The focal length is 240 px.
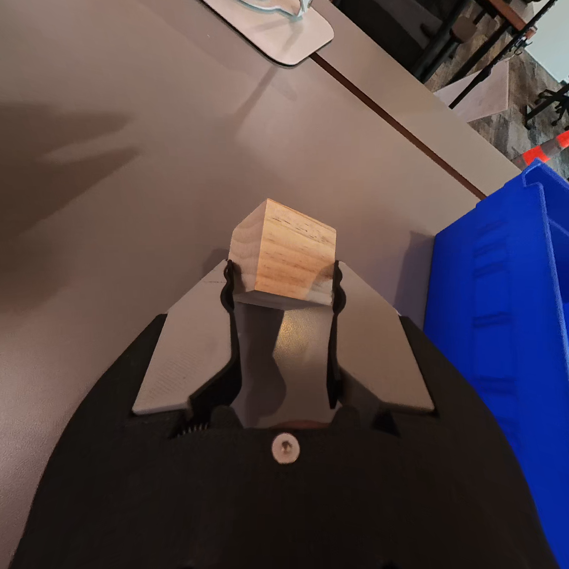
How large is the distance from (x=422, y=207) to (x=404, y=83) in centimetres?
25.3

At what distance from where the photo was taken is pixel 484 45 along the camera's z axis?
5.325ft

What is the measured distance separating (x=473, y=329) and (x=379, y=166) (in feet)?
0.700

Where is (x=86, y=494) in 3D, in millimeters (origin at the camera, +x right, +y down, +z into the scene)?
(-38, 41, 46)

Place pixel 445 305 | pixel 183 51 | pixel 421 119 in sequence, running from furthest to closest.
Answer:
pixel 421 119, pixel 183 51, pixel 445 305

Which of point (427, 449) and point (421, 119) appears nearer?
point (427, 449)

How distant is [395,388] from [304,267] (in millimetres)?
79

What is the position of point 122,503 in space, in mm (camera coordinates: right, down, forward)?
(-29, 39, 42)

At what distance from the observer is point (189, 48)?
0.796 ft

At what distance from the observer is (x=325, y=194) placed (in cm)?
24.4

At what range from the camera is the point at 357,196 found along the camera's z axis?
10.26 inches

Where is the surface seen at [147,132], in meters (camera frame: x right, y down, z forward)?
(-0.112, -0.123, 0.194)

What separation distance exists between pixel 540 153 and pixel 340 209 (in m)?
1.698

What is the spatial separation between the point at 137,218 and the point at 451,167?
41.9 cm

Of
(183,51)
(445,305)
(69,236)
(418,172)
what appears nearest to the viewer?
(69,236)

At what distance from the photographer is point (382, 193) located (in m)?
0.277

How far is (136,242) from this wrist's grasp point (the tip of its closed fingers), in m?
0.103

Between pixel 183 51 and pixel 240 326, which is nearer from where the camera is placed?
pixel 240 326

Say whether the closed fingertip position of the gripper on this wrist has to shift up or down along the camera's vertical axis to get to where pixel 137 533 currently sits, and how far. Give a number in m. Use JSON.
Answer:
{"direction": "down", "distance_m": 0.055}

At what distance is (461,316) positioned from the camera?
0.194 meters

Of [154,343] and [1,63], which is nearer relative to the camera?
[154,343]

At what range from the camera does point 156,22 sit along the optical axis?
237 millimetres

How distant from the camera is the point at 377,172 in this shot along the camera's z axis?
0.943ft

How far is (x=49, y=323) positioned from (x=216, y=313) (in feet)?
0.372

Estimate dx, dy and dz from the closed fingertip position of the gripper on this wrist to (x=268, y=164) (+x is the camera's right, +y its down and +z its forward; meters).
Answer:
(-0.015, -0.102, 0.077)

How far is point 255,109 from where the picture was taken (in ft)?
0.814

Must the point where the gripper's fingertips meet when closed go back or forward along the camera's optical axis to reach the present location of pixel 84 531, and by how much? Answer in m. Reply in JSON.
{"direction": "back", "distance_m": 0.113}
